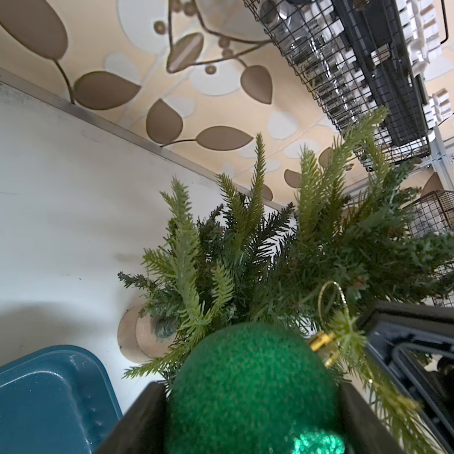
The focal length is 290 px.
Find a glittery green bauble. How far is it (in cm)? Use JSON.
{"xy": [253, 437], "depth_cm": 6.9}
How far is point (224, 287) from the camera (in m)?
0.203
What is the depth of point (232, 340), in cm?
8.3
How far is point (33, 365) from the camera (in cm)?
28.2
